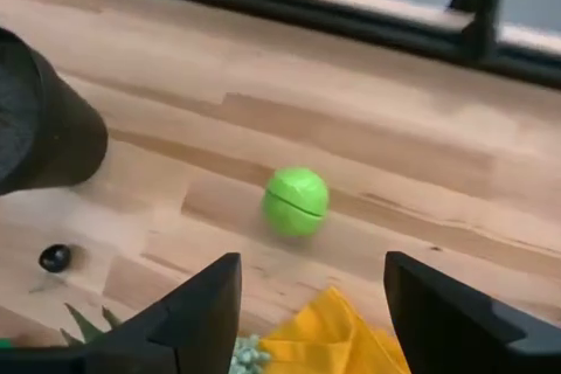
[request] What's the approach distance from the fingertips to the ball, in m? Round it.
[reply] 0.17 m
